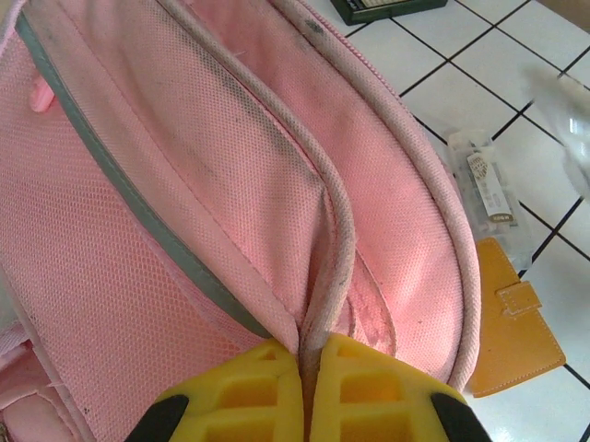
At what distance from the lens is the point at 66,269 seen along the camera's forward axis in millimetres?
129

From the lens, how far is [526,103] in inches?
15.86

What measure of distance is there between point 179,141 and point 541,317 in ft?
0.972

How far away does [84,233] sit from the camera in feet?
0.415

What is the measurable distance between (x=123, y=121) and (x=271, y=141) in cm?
4.7

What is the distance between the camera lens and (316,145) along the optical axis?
94 mm

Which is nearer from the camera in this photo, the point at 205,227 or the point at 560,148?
the point at 205,227

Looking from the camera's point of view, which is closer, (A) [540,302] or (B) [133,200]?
(B) [133,200]

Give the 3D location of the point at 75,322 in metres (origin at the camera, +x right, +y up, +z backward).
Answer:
(-0.077, -0.035, -0.127)

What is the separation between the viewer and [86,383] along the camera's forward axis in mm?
125

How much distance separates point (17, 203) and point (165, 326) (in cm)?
7.9

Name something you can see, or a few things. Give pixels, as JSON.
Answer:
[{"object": "small clear packet", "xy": [489, 184]}]

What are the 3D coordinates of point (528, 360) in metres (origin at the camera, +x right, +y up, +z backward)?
(0.172, -0.100, -0.263)

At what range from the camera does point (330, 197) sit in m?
0.093

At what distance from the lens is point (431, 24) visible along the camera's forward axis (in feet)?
1.464

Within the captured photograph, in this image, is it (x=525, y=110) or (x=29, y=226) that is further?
(x=525, y=110)

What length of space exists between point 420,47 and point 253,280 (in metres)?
0.433

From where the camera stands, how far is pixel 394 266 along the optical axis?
4.07 inches
